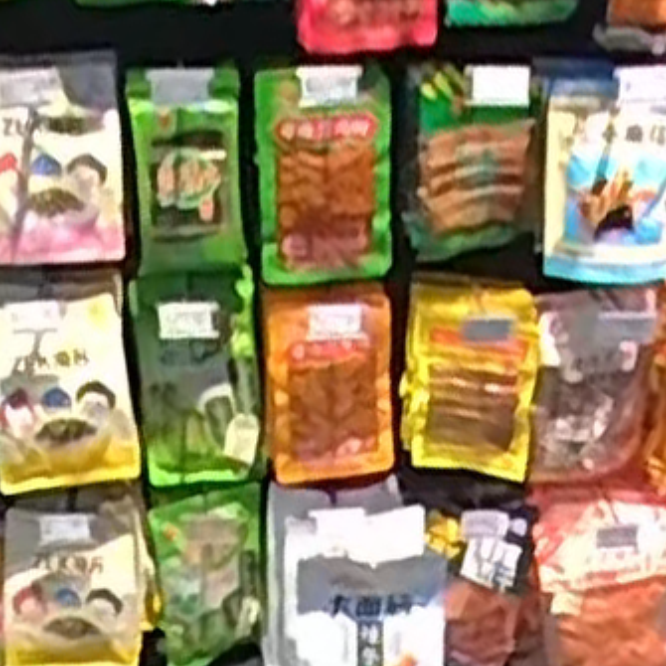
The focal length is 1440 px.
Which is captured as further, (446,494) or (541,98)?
(446,494)

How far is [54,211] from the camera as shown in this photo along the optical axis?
6.231 feet

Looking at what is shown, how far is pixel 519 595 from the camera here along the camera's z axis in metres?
2.121

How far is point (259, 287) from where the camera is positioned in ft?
6.637

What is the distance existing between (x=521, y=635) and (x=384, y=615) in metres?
0.255

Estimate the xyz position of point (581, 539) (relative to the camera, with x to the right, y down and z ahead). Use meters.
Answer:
(0.369, 0.306, 2.110)

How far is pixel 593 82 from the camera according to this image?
185.8 cm

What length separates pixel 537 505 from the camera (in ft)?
6.912

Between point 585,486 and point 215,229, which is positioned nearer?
point 215,229

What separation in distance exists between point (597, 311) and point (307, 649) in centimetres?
63.4

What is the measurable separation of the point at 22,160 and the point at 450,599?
871mm

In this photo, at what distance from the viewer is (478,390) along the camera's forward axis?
2000mm

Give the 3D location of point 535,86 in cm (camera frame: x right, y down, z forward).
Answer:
(25.8, -31.2, 186.5)

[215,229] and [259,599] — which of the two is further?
[259,599]

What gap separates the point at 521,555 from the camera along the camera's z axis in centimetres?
208.1

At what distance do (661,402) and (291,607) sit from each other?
614 mm

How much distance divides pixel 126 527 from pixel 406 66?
0.766 m

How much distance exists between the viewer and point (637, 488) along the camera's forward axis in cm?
213.8

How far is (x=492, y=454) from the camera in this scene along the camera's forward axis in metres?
2.048

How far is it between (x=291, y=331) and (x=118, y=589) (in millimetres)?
487

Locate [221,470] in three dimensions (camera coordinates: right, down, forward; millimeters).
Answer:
(-165, 203, 2116)
